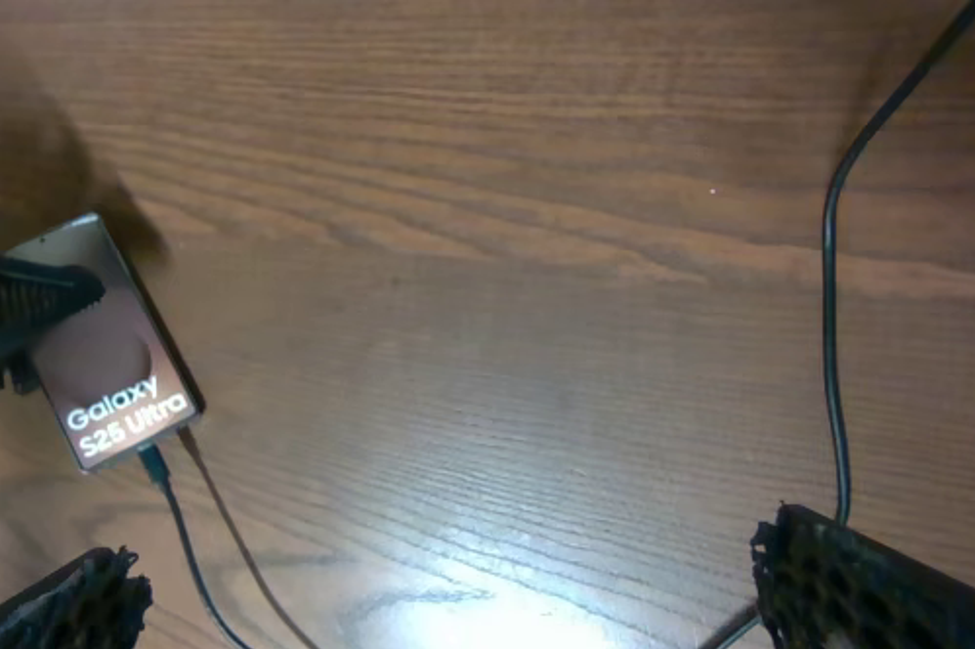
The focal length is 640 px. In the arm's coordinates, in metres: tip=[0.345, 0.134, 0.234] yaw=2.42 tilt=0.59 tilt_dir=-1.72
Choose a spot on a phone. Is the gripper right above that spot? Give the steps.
Phone: pixel (114, 380)
Going straight down, the gripper lands at: (589, 443)
Gap right in the picture ~ -0.290 m
Gap up in the picture ~ 0.031 m
Picture right, in the arm's axes = (cos(yaw), sin(yaw)) = (cos(2.42), sin(2.42)) = (-0.751, 0.661)
Picture up, in the arm's axes = (-sin(yaw), cos(yaw)) = (-0.661, -0.751)
Move = gap right * picture right + gap up * picture up = -0.290 * (-0.751, 0.661) + 0.031 * (-0.661, -0.751) = (0.197, -0.215) m
Goal = tip + move = (0.345, 0.134) + (0.197, -0.215) = (0.542, -0.081) m
Distance to move = sqrt(0.197**2 + (-0.215)**2) = 0.292 m
Lined up (within 0.02 m)? 0.292 >= 0.02, so no
